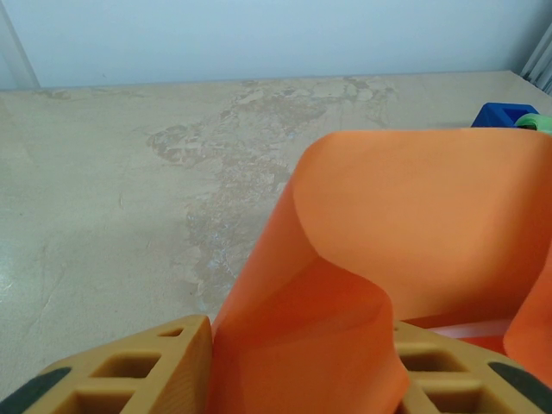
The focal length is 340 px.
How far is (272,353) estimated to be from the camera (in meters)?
0.068

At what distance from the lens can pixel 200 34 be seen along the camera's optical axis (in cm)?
52.9

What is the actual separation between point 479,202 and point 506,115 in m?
0.372

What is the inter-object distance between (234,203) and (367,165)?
0.273m

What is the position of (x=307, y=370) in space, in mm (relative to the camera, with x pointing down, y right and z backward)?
(30, 6, -62)

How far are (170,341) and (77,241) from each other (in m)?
0.267

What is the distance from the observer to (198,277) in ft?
0.921

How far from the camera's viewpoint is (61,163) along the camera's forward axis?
367mm

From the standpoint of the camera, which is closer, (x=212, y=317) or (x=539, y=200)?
(x=539, y=200)

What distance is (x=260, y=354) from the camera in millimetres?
70

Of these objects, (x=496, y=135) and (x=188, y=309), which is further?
(x=188, y=309)

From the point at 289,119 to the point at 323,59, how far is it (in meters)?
0.218

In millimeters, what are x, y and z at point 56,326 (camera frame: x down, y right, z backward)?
(89, -158, -244)

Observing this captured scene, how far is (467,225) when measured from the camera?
0.085 meters

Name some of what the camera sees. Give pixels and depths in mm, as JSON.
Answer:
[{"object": "paper", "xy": [405, 234], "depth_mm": 84}]

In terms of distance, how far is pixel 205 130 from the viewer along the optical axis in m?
0.428

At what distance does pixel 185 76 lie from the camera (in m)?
0.571

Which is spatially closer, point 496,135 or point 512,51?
point 496,135
